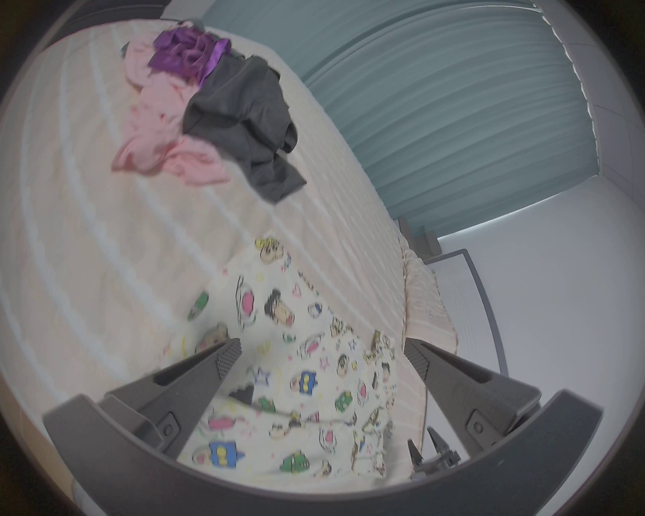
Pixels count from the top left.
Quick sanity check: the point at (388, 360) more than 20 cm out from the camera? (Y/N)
Y
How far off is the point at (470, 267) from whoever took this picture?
106.1 cm
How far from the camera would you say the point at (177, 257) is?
16.8 cm
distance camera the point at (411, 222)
153.4 cm
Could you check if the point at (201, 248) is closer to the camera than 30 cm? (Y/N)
Y
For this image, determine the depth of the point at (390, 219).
119.2 cm
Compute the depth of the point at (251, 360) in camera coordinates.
19.2 cm
